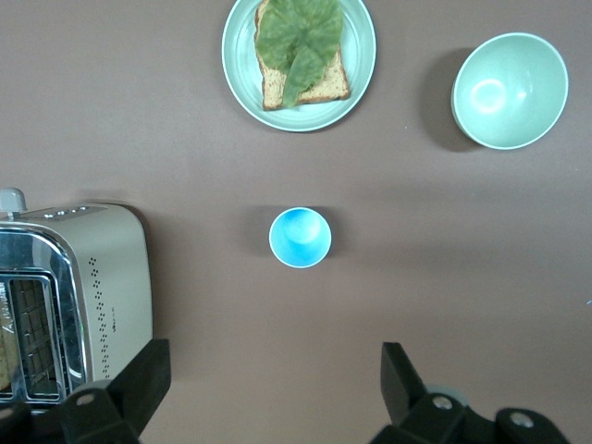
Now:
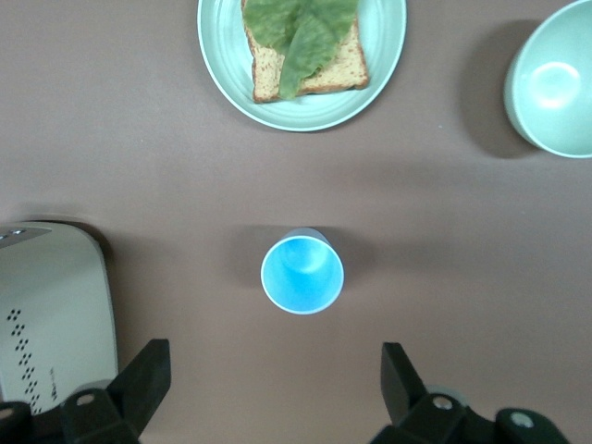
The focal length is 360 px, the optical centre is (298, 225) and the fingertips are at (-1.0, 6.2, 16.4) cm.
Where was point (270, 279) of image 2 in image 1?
[276, 243]
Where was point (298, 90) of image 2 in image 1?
[296, 100]
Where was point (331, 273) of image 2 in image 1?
[322, 238]
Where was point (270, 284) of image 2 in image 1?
[276, 245]
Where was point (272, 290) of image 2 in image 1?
[278, 250]
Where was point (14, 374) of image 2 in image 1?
[94, 316]
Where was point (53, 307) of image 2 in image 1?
[114, 266]
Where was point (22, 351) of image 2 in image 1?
[98, 299]
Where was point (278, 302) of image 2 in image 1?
[283, 259]
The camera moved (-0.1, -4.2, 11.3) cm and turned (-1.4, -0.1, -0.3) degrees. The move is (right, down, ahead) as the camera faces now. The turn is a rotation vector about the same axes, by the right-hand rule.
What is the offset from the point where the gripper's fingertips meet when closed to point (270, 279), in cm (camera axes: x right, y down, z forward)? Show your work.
Match in image 1: (276, 243)
Lens distortion: small
Without the rotation = (276, 243) rotated by (1.4, 0.1, 0.3) degrees = (277, 234)
Shift in y = 234 - 279 = -45 px
Pixels from centre = 234 - 225 = 9 px
Depth = (focal length · move down - pixels from centre · move ahead) / shift = (360 · (-4.2) - 9 · 11.3) / (-45) = (-1512 - 101.7) / (-45) = -1613.7 / (-45) = 35.9 cm
Right of the camera = (x - centre x) · depth / focal length = (270 - 298) · 35.9 / 360 = -2.8 cm
Down from the camera = (y - centre y) · depth / focal length = (279 - 225) · 35.9 / 360 = 5.4 cm
Offset = (right, down, depth) - fingertips = (-2.8, 5.4, 35.9) - (-1.0, 6.2, 16.4) = (-1.8, -0.8, 19.5) cm
Would the fingertips close on that exact spot? no
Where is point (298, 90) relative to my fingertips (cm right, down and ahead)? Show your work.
Match in image 1: (296, 100)
Lens distortion: small
Without the rotation = (296, 100) rotated by (1.4, 0.1, 0.3) degrees = (297, 90)
Shift in x = 297 - 298 = -1 px, too small to triangulate
Estimated depth ≈ 34.8 cm
Right of the camera ≈ -0.1 cm
Down from the camera ≈ -13.2 cm
Offset = (right, down, depth) - fingertips = (-0.1, -13.2, 34.8) - (-1.0, 6.2, 16.4) = (0.9, -19.4, 18.4) cm
Would the fingertips close on that exact spot? no
